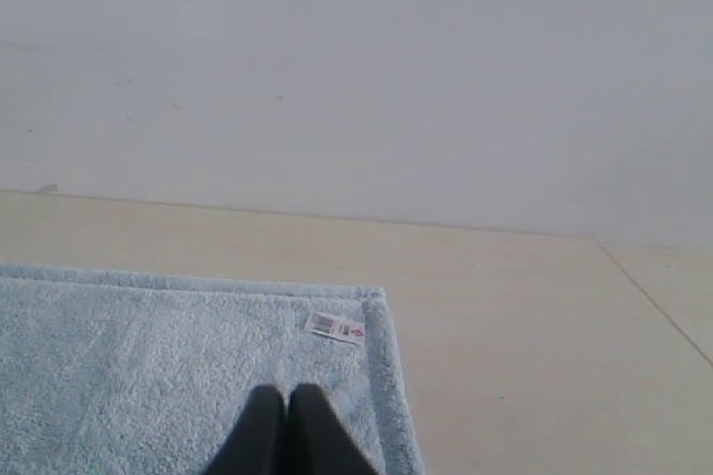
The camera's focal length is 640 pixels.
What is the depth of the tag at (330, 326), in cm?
51.0
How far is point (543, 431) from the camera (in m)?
0.429
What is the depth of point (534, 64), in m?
0.612
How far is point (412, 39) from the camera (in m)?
0.597
